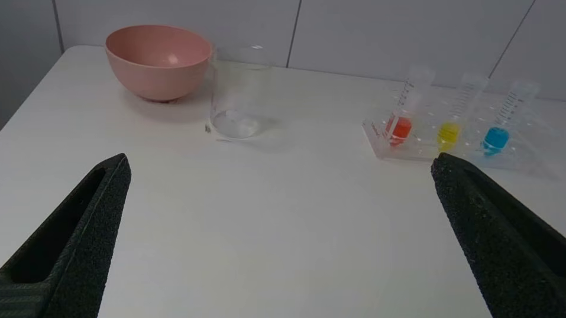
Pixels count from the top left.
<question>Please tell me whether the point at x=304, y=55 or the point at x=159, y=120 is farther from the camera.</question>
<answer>I'd go with the point at x=304, y=55.</answer>
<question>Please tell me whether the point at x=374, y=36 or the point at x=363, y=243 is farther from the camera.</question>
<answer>I'd go with the point at x=374, y=36.</answer>
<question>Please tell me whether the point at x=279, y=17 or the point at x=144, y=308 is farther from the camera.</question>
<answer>I'd go with the point at x=279, y=17.</answer>
